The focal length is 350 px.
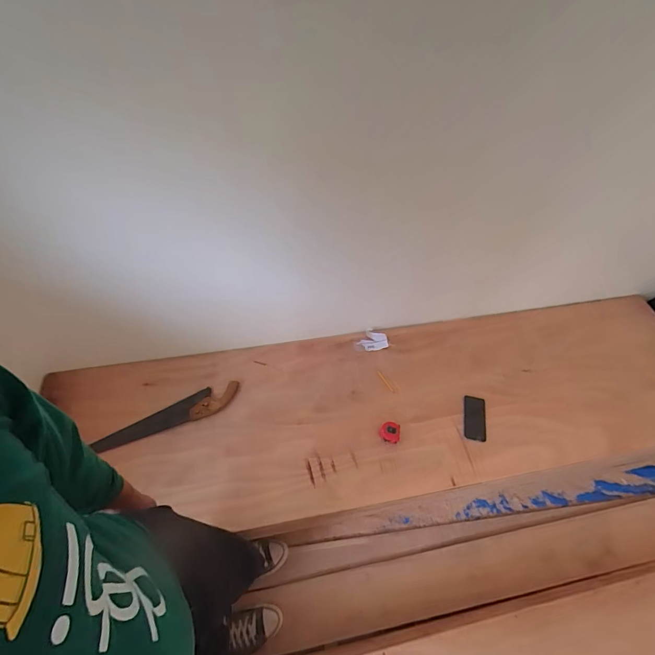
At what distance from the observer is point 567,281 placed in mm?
1559

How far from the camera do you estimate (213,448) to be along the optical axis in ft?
3.667

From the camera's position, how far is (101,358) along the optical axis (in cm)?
123.0

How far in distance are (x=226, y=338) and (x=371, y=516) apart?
2.706ft

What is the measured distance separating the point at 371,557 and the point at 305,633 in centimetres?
29.3

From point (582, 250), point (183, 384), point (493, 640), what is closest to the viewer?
point (493, 640)

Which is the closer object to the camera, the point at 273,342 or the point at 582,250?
the point at 273,342

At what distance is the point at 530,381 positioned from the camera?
126.9 cm

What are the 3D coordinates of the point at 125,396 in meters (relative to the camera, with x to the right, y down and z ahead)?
(-0.672, 0.230, 1.181)

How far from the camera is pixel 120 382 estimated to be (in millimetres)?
1208

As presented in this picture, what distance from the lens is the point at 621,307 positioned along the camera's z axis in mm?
1415

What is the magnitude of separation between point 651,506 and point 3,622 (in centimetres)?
181.3

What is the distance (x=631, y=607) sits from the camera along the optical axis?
95.7 centimetres

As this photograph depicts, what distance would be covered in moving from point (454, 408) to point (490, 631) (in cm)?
59.8

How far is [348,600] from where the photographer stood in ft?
3.755

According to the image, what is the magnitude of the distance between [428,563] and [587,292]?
1.301 m

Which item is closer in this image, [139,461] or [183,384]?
[139,461]

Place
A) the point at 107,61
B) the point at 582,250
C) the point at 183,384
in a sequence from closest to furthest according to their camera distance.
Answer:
the point at 107,61 → the point at 183,384 → the point at 582,250

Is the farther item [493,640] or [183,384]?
[183,384]

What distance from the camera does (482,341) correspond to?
1333 millimetres

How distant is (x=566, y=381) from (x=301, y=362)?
0.946m

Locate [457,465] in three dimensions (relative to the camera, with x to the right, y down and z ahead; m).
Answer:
(0.413, 0.438, 1.129)

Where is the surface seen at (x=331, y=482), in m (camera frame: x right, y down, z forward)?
(0.014, 0.476, 1.087)
